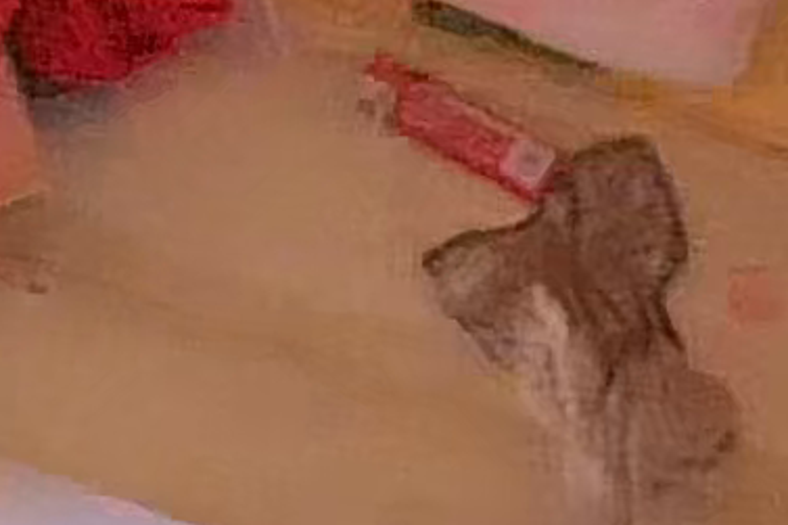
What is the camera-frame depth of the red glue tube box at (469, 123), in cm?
52.7
